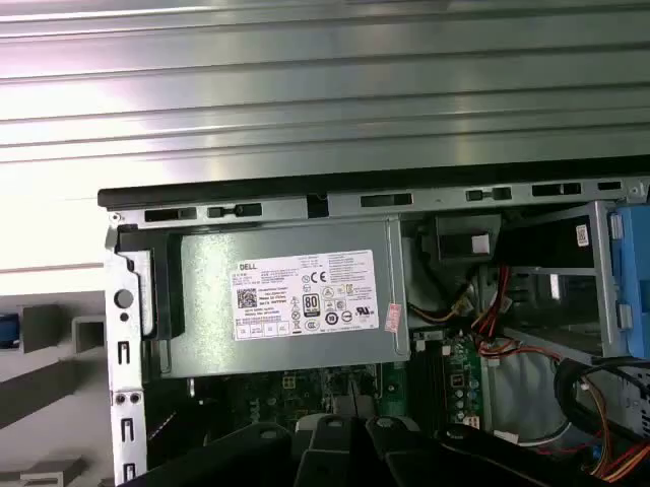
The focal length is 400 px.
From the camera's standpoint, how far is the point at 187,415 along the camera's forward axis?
0.254m

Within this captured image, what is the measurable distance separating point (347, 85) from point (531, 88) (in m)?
0.178

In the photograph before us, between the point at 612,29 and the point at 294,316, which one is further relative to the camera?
the point at 612,29

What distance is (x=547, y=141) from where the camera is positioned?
0.383m

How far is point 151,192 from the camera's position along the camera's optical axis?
20.4cm

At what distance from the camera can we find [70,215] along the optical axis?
0.371 meters

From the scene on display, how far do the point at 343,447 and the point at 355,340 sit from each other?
0.116 m

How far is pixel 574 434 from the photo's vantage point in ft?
1.177

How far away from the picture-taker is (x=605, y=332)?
21.3 centimetres

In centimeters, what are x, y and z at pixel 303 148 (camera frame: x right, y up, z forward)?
(-2.0, 9.4, 37.8)

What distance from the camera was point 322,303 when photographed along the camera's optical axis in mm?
215

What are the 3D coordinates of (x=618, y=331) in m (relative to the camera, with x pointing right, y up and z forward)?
(0.157, -0.044, 0.213)

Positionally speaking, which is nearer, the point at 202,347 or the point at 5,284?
the point at 202,347

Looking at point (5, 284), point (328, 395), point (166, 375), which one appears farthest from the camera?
point (5, 284)

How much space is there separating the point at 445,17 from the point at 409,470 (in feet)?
1.362

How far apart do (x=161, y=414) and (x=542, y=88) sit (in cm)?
42.2

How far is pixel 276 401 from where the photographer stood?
347 mm

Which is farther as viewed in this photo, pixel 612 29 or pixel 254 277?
pixel 612 29

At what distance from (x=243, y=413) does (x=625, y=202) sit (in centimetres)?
31.6

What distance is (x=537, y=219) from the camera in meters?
0.281

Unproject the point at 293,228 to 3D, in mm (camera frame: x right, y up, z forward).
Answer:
(-17, 11, 215)

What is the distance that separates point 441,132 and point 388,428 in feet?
1.068

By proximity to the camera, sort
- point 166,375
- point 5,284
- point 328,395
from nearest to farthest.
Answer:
point 166,375 < point 328,395 < point 5,284
